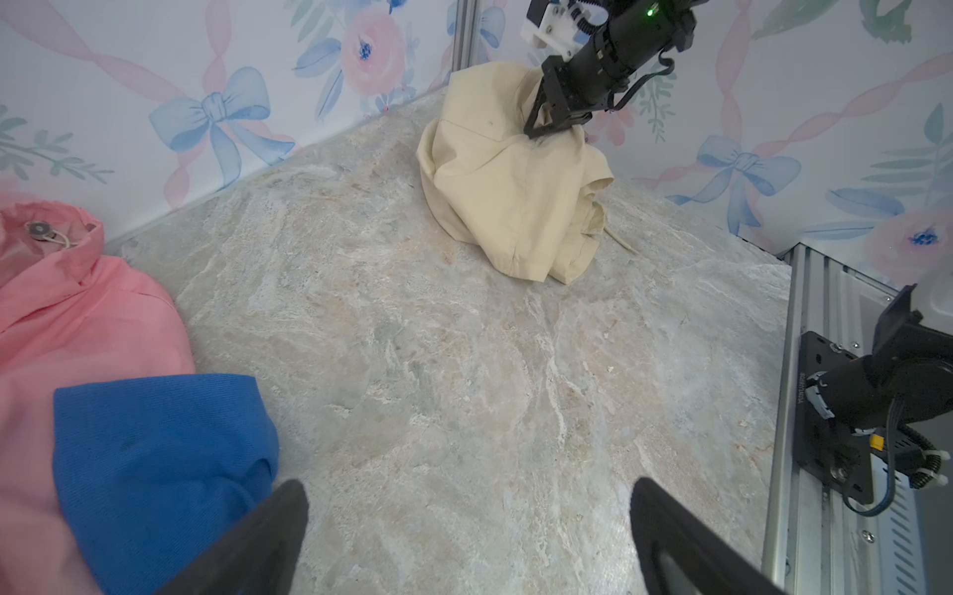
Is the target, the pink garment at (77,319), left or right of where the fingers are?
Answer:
left
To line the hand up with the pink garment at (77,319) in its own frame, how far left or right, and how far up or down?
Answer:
35.1 cm left and 6.0 cm down
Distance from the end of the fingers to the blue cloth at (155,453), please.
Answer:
25.4 cm
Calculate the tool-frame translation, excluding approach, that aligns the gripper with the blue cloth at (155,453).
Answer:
21.1 cm left and 9.9 cm down
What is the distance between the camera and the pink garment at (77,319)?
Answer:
30.0 cm
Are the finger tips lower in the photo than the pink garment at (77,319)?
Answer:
yes
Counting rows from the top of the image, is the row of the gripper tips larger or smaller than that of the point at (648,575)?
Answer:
smaller
